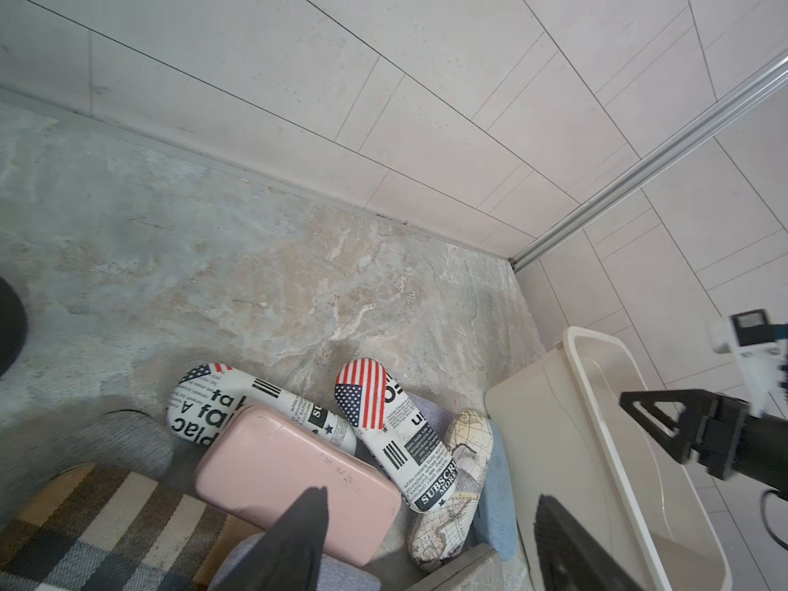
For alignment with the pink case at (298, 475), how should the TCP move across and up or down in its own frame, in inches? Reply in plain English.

In gripper coordinates, pointing the fingers straight at the pink case at (298, 475) calls for a shift of 4.2 in to the left and 5.4 in down.

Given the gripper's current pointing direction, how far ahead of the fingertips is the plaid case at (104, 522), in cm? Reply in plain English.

Along the gripper's pointing direction, the plaid case at (104, 522) lies ahead of the fingertips by 4.8 cm.

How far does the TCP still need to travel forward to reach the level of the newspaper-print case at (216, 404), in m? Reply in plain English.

The approach depth from the fingertips to the newspaper-print case at (216, 404) is about 0.137 m.

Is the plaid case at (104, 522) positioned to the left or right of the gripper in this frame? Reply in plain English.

Aligning the TCP with the plaid case at (104, 522) requires a shift to the left.

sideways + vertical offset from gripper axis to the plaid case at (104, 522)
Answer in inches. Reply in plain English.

The in-plane displacement from the gripper axis to the plaid case at (104, 522) amounts to 7.1 in to the left and 3.5 in down.

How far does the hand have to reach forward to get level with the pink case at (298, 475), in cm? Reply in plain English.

The forward distance from the fingertips along the tool axis to the pink case at (298, 475) is 11.4 cm.

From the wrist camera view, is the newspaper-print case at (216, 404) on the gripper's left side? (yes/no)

Yes

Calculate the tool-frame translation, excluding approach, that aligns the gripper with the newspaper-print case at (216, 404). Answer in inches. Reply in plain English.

To center the newspaper-print case at (216, 404) on the tool axis, the gripper moves 6.7 in to the left and 3.5 in down.

